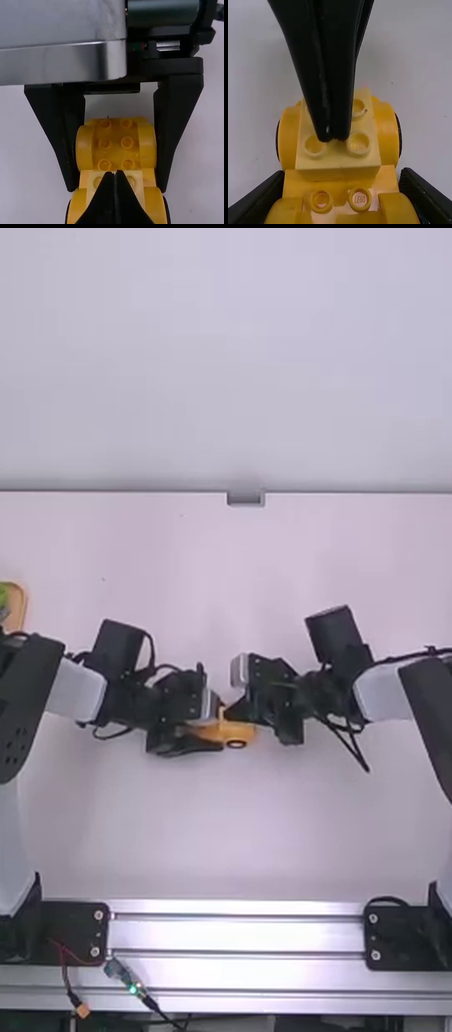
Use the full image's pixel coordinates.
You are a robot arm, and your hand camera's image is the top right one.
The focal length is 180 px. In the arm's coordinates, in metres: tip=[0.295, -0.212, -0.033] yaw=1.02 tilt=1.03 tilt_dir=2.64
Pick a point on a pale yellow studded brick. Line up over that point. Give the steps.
Pale yellow studded brick: at (338, 156)
Going straight down, the gripper lands at: (343, 179)
Offset right in the picture ≈ 0.001 m
Offset up in the picture ≈ 0.001 m
Picture right, in the arm's axes = (cos(yaw), sin(yaw)) = (cos(1.02), sin(1.02)) = (0.523, 0.852)
Picture up, in the arm's axes = (-sin(yaw), cos(yaw)) = (-0.852, 0.523)
Move = offset right × picture right + offset up × picture up = 0.001 × (0.523, 0.852) + 0.001 × (-0.852, 0.523) = (0.000, 0.001) m
Goal = tip + move = (0.295, -0.212) + (0.000, 0.001) = (0.295, -0.211) m
Distance to move = √(0.000² + 0.001²) = 0.001 m
Lined up before moving (within 0.02 m)? 0.001 < 0.02, so yes
